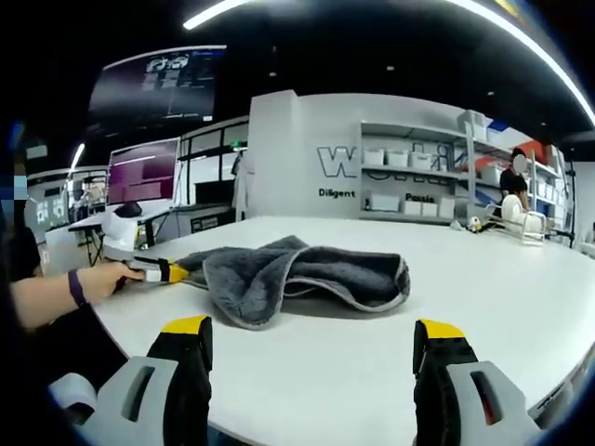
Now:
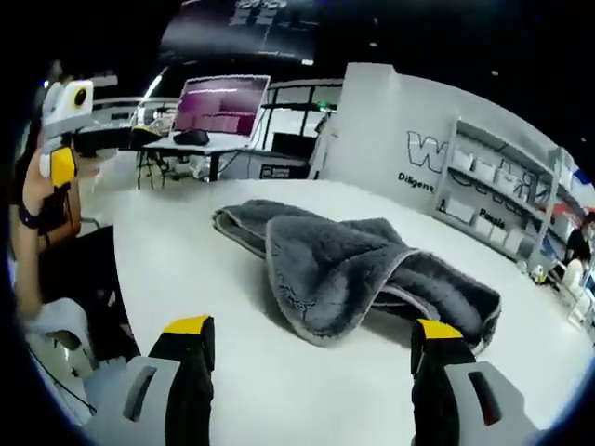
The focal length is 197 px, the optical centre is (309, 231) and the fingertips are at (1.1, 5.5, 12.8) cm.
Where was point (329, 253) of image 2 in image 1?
[247, 269]
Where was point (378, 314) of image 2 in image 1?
[303, 302]
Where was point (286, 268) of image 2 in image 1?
[221, 286]
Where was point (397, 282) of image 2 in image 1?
[299, 274]
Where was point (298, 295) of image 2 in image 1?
[233, 300]
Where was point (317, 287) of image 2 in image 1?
[245, 293]
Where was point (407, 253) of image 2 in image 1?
[298, 252]
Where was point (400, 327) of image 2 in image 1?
[322, 306]
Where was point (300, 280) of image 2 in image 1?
[232, 291]
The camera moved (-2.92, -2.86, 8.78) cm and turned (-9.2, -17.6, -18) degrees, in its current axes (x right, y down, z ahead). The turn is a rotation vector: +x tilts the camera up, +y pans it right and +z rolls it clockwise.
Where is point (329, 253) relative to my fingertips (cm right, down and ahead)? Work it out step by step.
In image 1: (247, 269)
Lens distortion: small
With the camera's turn undone = (247, 269) rotated by (9.2, 17.6, 18) degrees = (306, 226)
Disparity in y = 226 − 253 = -27 px
Pixels from centre = 226 − 231 = -5 px
Depth = (focal length × move down − pixels from centre × move ahead) ÷ disparity = (197 × (-2.86) − (-5) × 8.78) ÷ (-27) = (-563.42 − (-43.9)) ÷ (-27) = -519.52 ÷ (-27) = 19.2 cm
Right of the camera = (x − centre x) × depth ÷ focal length = (329 − 309) × 19.2 ÷ 197 = 1.9 cm
Down from the camera = (y − centre y) × depth ÷ focal length = (253 − 231) × 19.2 ÷ 197 = 2.1 cm
Offset = (right, down, depth) − fingertips = (1.9, 2.1, 19.2) − (1.1, 5.5, 12.8) = (0.8, -3.4, 6.4) cm
Would the fingertips close on that exact spot? no
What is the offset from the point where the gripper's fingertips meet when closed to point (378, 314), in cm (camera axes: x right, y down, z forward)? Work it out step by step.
In image 1: (303, 302)
Lens distortion: too large to triangulate
Depth ≈ 20.1 cm
Right of the camera ≈ 7.9 cm
Down from the camera ≈ 9.5 cm
Offset = (right, down, depth) − fingertips = (7.9, 9.5, 20.1) − (1.1, 5.5, 12.8) = (6.8, 4.0, 7.3) cm
Would the fingertips close on that exact spot? no
